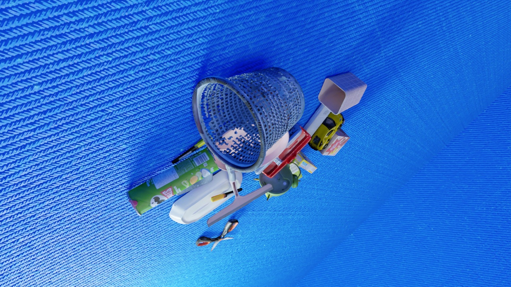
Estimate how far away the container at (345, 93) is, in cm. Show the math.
Edge pixels: (354, 75), (327, 108)
Real span ~ 13.3 cm
Apparent span = sqrt((354 - 327)**2 + (108 - 75)**2) = 43 px
Focal length ~ 370 px
Distance = focal length * real span / apparent span = 370 * 13.3 / 43 = 114.4 cm
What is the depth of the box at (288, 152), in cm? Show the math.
Edge pixels: (304, 129), (265, 175)
Real span ~ 19.4 cm
Apparent span = sqrt((304 - 265)**2 + (175 - 129)**2) = 60 px
Distance = focal length * real span / apparent span = 370 * 19.4 / 60 = 119.6 cm
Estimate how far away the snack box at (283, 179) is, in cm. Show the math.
Edge pixels: (260, 185), (300, 169)
Real span ~ 15.7 cm
Apparent span = sqrt((300 - 260)**2 + (185 - 169)**2) = 43 px
Distance = focal length * real span / apparent span = 370 * 15.7 / 43 = 135.1 cm
